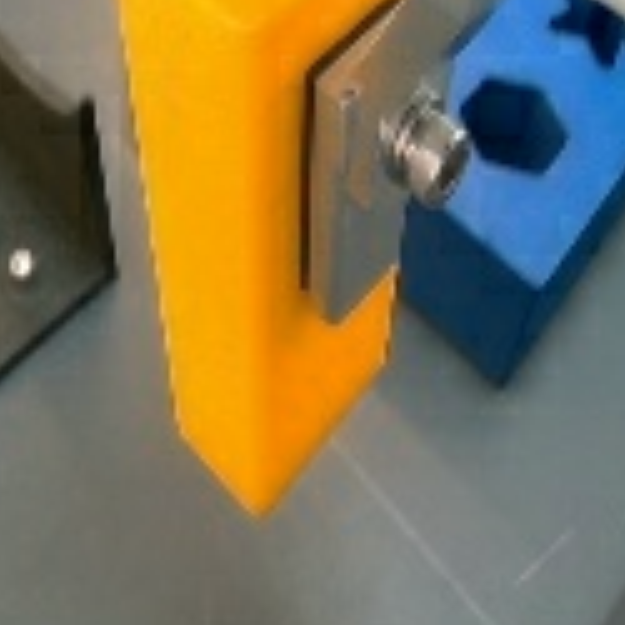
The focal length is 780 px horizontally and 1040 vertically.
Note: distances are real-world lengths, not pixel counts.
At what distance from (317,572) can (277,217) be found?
0.164m

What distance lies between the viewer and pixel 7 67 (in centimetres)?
30.4

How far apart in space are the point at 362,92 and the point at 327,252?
0.082 feet

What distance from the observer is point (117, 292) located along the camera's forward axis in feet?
1.077

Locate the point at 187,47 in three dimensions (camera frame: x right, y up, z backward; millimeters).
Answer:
(-20, 31, -124)

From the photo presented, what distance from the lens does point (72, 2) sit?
41.2 centimetres

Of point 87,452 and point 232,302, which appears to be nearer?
point 232,302

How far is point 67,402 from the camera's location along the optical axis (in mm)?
302

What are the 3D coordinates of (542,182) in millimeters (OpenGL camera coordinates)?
(87, 37, -305)

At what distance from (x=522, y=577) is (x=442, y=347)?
0.079 m

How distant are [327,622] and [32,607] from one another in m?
0.104

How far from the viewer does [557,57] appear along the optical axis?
1.113ft

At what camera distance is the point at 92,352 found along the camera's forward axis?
0.314 m

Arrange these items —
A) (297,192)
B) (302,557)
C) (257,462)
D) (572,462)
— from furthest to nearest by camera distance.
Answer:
(572,462)
(302,557)
(257,462)
(297,192)

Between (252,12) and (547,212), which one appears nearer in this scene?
(252,12)

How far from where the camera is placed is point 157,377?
311 mm

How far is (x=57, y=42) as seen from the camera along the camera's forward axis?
1.302 ft

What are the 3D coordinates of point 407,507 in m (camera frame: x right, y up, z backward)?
(0.035, -0.055, -0.294)

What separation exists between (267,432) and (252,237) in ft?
0.141

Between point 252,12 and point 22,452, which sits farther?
point 22,452

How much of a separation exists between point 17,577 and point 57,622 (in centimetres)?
2.0

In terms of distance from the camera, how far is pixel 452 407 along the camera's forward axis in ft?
1.036

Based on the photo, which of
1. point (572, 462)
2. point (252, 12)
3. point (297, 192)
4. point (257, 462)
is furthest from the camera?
point (572, 462)
